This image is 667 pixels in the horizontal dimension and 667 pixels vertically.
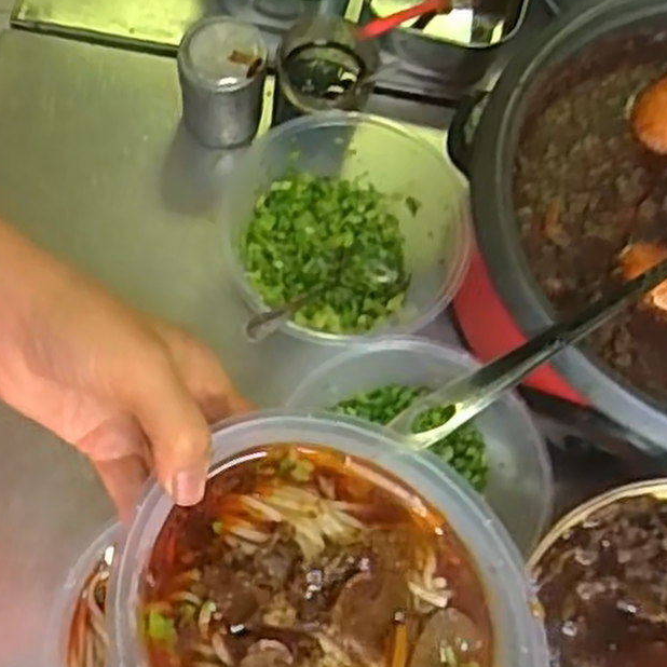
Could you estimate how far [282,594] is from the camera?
307mm

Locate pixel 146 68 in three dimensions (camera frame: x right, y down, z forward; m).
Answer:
(-0.136, -0.192, 0.587)

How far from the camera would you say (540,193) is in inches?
18.88

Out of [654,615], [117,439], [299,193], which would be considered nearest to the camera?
[117,439]

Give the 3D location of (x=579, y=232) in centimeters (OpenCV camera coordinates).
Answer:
(12.1, -5.4, 47.2)

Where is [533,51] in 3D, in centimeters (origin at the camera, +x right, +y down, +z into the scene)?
(10.1, -15.1, 47.3)

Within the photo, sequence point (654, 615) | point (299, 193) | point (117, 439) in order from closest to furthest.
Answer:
point (117, 439) < point (654, 615) < point (299, 193)

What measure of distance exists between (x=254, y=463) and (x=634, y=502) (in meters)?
0.228

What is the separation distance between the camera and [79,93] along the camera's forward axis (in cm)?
57.3

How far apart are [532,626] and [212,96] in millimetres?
347

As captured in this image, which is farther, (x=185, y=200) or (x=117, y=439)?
(x=185, y=200)

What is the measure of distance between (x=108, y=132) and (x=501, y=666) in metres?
0.417

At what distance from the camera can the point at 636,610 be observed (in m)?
0.462

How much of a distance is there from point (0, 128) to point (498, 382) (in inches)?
15.40

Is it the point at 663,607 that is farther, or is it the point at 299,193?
the point at 299,193

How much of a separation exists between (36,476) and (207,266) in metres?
0.173

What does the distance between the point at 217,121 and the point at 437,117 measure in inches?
6.75

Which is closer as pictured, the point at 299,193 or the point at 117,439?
the point at 117,439

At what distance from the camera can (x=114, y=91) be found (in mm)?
573

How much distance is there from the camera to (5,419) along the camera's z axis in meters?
0.519

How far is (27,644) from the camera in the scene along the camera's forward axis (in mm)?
474

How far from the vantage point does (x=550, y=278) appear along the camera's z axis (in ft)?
1.521

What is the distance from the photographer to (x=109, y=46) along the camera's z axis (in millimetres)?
589
